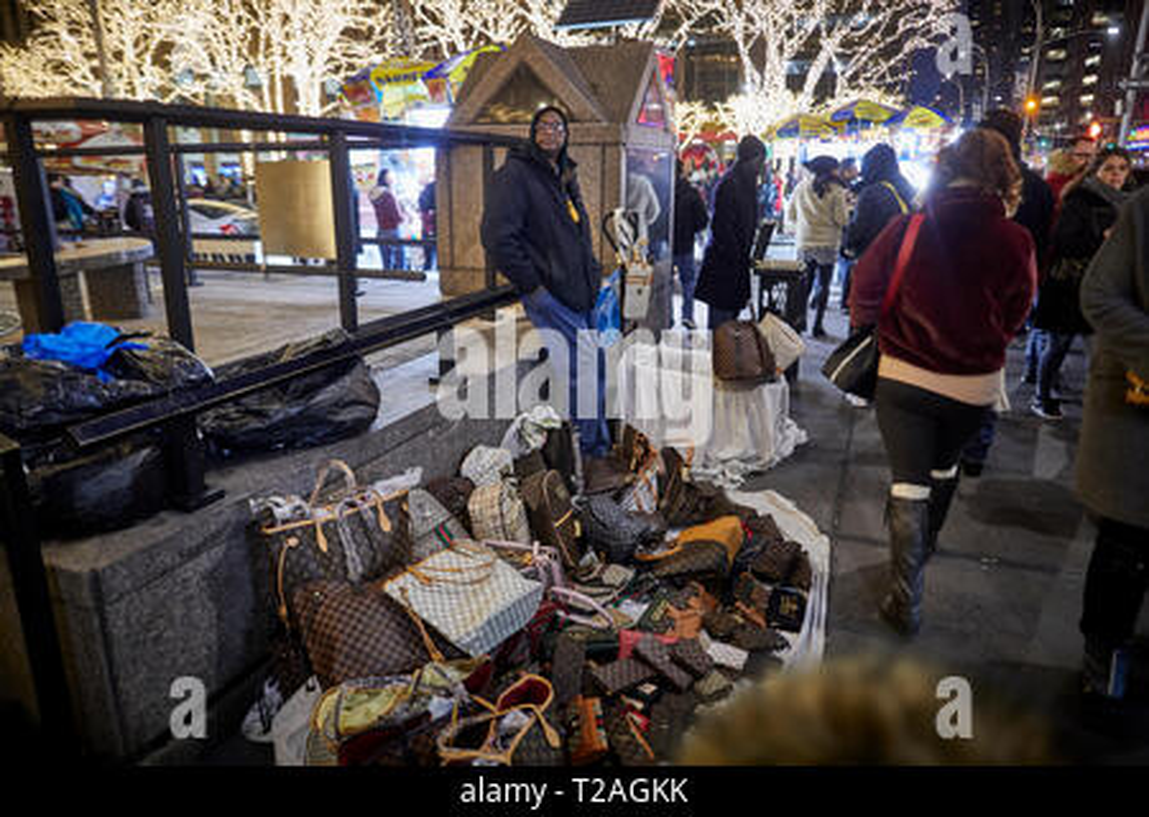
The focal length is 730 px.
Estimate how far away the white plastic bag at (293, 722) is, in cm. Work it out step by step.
Edge pixels: (310, 677), (292, 766)
True size ≈ 30.8 cm
Size in pixels = √((310 - 292)² + (766 - 677)²) = 91 px
Depth = focal length · true size / size in pixels = 730 · 30.8 / 91 = 247.1 cm
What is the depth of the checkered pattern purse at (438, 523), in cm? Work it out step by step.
Edge pixels: (415, 488), (441, 549)
True size ≈ 28.9 cm
Size in pixels = √((441 - 415)² + (549 - 488)²) = 66 px
Depth = focal length · true size / size in pixels = 730 · 28.9 / 66 = 319.7 cm
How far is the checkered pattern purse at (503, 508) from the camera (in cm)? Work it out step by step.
Edge pixels: (467, 512), (526, 512)
True size ≈ 27.4 cm
Size in pixels = 526 - 467 = 59 px
Depth = focal length · true size / size in pixels = 730 · 27.4 / 59 = 339.0 cm
